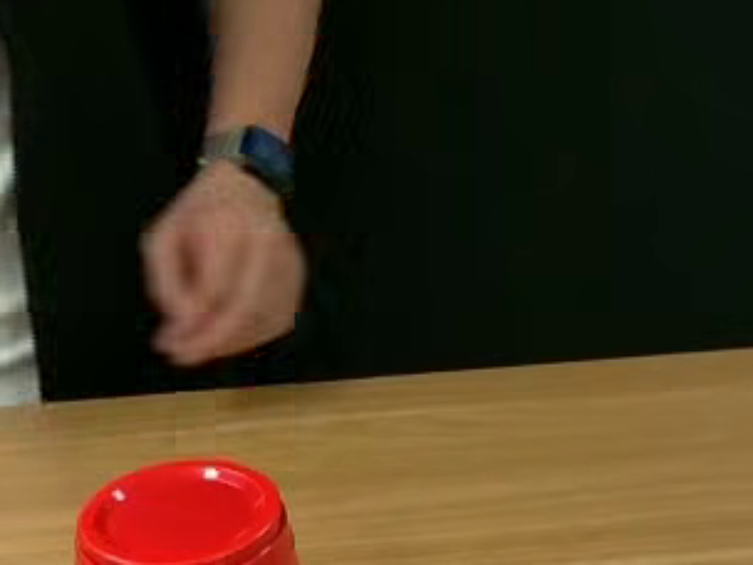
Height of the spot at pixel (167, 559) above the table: 11 cm
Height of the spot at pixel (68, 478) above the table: 0 cm
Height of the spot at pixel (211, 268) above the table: 10 cm
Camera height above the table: 26 cm
